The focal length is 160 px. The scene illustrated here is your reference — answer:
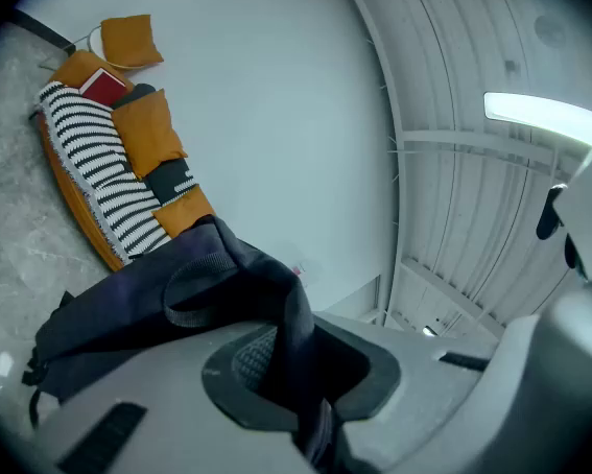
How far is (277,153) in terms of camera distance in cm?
125.0

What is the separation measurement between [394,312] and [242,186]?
162.11 inches

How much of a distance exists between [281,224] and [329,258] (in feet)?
2.683

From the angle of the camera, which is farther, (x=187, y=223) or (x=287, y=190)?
(x=287, y=190)

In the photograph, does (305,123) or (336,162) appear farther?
(336,162)

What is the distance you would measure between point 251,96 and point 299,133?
504 mm

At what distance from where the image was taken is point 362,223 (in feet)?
6.404

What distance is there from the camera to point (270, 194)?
54.29 inches

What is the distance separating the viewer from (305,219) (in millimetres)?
1615

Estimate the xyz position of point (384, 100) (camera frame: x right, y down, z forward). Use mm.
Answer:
(1042, -1585, 1353)

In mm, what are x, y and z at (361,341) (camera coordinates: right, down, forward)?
(31, 50, 64)

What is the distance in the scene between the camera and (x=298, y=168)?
137.2cm

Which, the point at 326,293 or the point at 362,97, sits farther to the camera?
the point at 326,293

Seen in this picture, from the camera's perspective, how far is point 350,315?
3.074 meters

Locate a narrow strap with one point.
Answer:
(297,326)

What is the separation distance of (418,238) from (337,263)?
4.389 ft

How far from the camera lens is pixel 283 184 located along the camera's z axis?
1383 mm

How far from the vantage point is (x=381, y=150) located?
5.293ft
